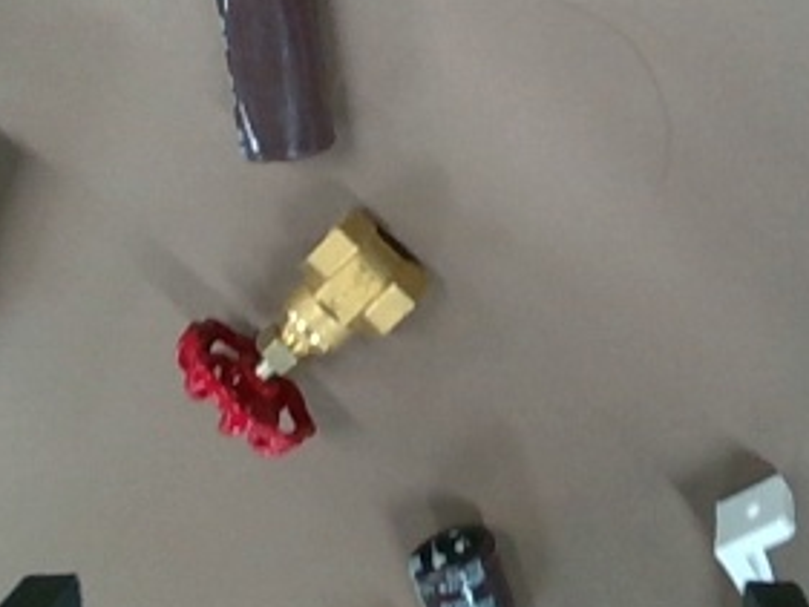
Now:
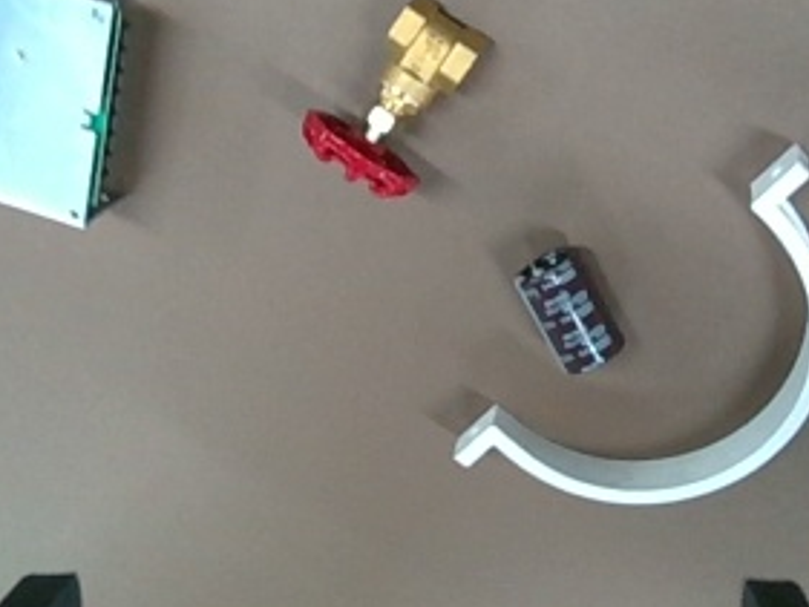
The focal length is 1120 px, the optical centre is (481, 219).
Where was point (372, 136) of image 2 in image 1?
[264, 372]
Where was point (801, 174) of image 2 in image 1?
[782, 528]
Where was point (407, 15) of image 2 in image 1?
[336, 239]
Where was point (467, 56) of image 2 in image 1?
[402, 302]
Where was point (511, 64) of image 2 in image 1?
[455, 307]
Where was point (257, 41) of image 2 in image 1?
[143, 209]
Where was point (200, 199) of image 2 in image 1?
[38, 374]
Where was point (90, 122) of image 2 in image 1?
out of view
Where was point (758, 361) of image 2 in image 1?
out of view
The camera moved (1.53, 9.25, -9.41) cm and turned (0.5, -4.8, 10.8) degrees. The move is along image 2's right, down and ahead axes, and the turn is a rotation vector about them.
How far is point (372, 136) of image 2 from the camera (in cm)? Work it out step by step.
Match in image 1: (264, 372)
Lens distortion: small
With the camera's turn undone = (264, 372) rotated by (-0.5, 4.8, -10.8) degrees = (392, 409)
Parallax in y = 409 - 136 = 273 px
Pixels from centre = 409 - 219 = 190 px
Depth = (focal length × move down - pixels from centre × move ahead) / parallax = (1120 × 9.25 - 190 × (-9.41)) / 273 = (10360 - (-1787.9)) / 273 = 12147.9 / 273 = 44.5 cm
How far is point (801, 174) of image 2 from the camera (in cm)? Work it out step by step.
Match in image 1: (782, 528)
Lens distortion: small
With the camera's turn undone = (782, 528) rotated by (-0.5, 4.8, -10.8) degrees = (941, 475)
Parallax in y = 475 - 174 = 301 px
Pixels from centre = 475 - 219 = 256 px
Depth = (focal length × move down - pixels from centre × move ahead) / parallax = (1120 × 9.25 - 256 × (-9.41)) / 301 = (10360 - (-2408.96)) / 301 = 12768.96 / 301 = 42.4 cm
